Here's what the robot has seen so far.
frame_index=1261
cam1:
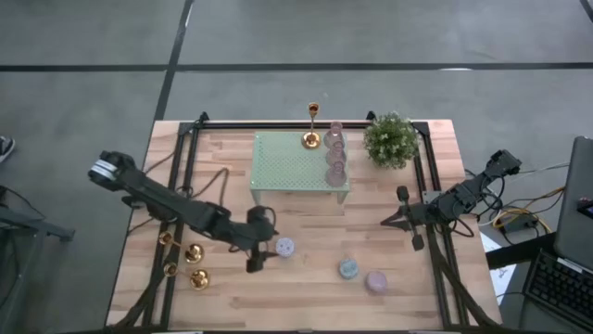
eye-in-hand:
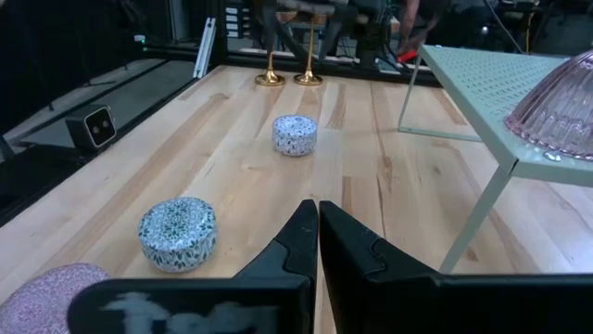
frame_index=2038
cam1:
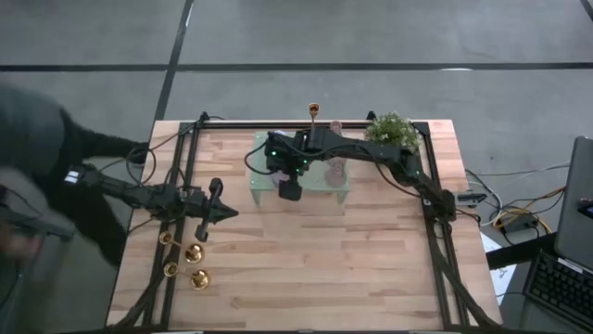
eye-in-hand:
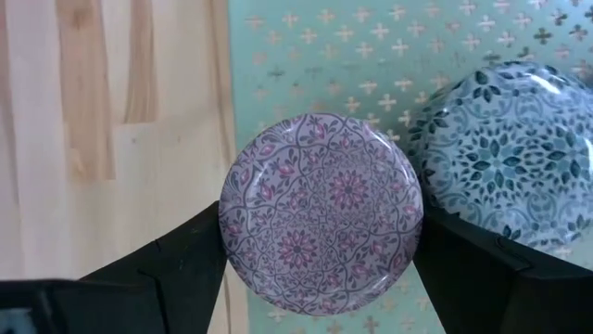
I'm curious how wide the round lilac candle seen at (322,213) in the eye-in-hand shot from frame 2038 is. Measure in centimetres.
6.0
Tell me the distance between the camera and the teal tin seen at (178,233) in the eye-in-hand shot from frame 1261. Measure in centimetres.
23.5
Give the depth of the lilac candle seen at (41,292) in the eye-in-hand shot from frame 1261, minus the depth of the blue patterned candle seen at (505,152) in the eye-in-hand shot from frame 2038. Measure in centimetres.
10.0
